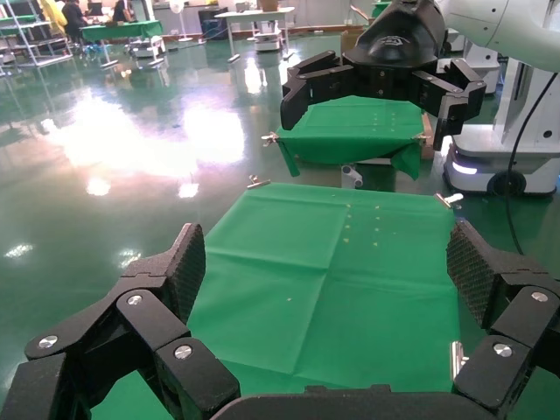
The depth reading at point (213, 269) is 0.80 m.
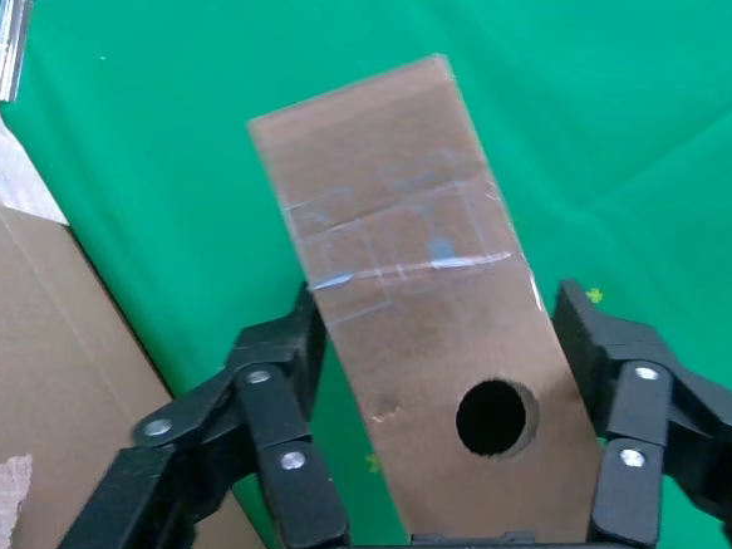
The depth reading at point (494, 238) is 0.14 m.
